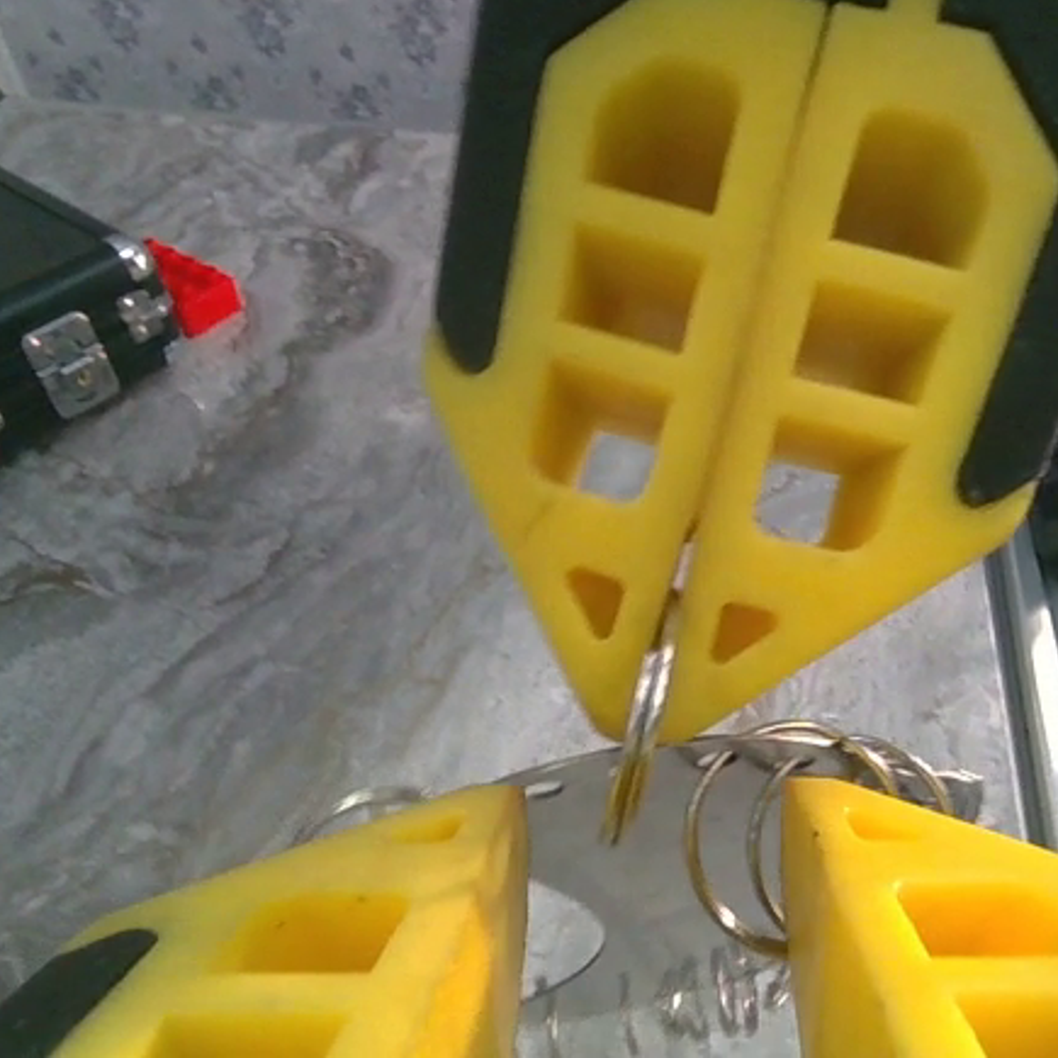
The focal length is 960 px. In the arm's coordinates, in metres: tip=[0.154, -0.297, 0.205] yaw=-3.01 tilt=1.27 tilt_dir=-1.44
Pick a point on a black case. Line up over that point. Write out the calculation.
Black case: pixel (6, 314)
Where the gripper would land: (650, 834)
Gap right in the image ≈ -0.250 m
Gap up in the image ≈ 0.264 m
Image right, in the arm's axes = (cos(yaw), sin(yaw)) = (cos(-3.01), sin(-3.01)) = (-0.991, -0.131)
Image up, in the arm's axes = (-sin(yaw), cos(yaw)) = (0.131, -0.991)
Move = gap right × image right + gap up × image up = -0.250 × (-0.991, -0.131) + 0.264 × (0.131, -0.991) = (0.282, -0.229) m
Target = tip + move = (0.154, -0.297) + (0.282, -0.229) = (0.436, -0.526) m
Distance to move = √(0.282² + (-0.229)²) = 0.363 m
Already lined up (within 0.02 m)? 0.363 ≥ 0.02, so no
